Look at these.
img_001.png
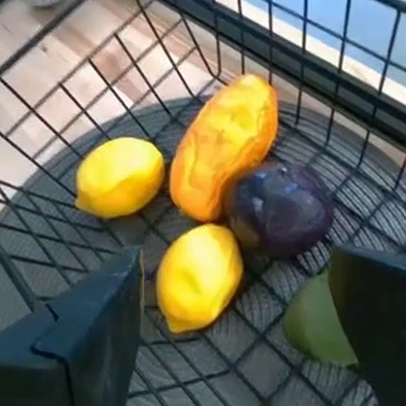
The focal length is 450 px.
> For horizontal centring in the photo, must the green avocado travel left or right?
left
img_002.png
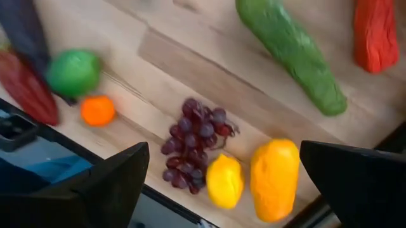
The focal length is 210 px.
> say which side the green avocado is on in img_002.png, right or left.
left
